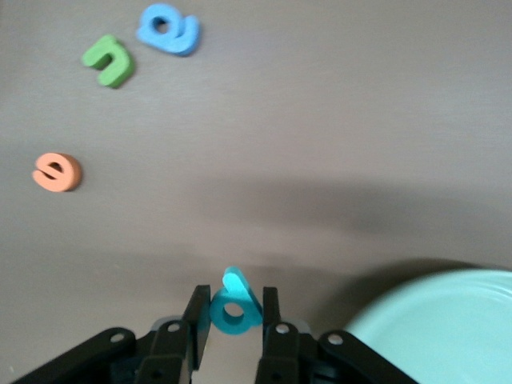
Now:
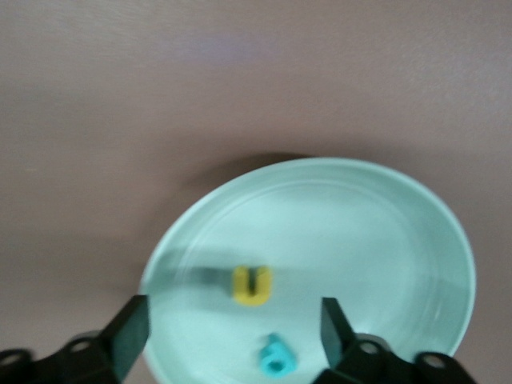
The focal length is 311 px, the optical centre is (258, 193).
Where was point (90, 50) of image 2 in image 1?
[287, 187]
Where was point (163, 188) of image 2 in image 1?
[333, 288]
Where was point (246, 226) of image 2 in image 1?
[403, 320]
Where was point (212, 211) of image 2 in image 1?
[382, 310]
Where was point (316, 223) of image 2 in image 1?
[463, 316]
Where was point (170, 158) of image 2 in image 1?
[340, 265]
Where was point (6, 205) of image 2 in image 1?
hidden
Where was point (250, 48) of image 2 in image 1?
[407, 180]
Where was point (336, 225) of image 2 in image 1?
[481, 317]
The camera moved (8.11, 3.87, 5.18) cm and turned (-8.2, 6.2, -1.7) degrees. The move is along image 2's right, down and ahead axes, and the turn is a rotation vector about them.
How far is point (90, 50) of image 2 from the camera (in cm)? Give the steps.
Same point in image 1: (287, 187)
Lens distortion: small
With the camera's turn undone = (287, 187) rotated by (8.2, -6.2, 1.7) degrees = (254, 143)
Shift in x = 254 - 90 = 164 px
Pixels from centre = 254 - 258 = -4 px
Depth = (focal length × move right - pixels from centre × move ahead) / shift = (311 × 8.11 - (-4) × 5.18) / 164 = (2522.21 - (-20.72)) / 164 = 2542.93 / 164 = 15.5 cm
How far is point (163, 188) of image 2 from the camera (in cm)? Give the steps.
Same point in image 1: (333, 288)
Lens distortion: small
With the camera's turn undone = (333, 288) rotated by (8.2, -6.2, 1.7) degrees = (294, 241)
Shift in x = 294 - 163 = 131 px
Pixels from centre = 294 - 258 = 36 px
Depth = (focal length × move right - pixels from centre × move ahead) / shift = (311 × 8.11 - 36 × 5.18) / 131 = (2522.21 - 186.48) / 131 = 2335.73 / 131 = 17.8 cm
